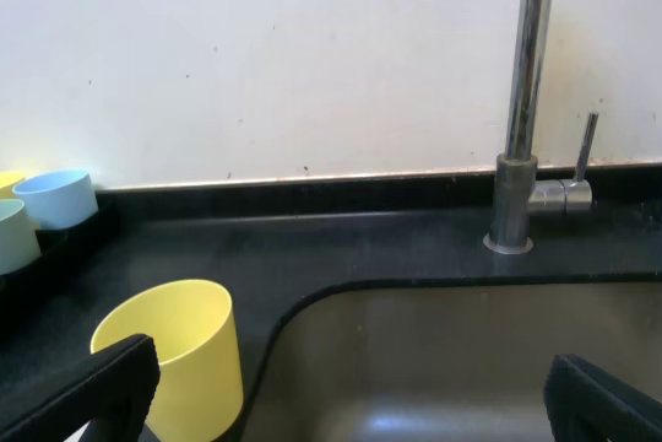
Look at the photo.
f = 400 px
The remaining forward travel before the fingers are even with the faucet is 28 centimetres.
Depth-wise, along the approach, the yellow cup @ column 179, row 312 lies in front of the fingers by 14 centimetres.
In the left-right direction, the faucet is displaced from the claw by 16 centimetres to the right.
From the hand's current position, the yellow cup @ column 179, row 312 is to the left.
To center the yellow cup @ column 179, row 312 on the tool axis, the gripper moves 12 centimetres to the left and 10 centimetres down.
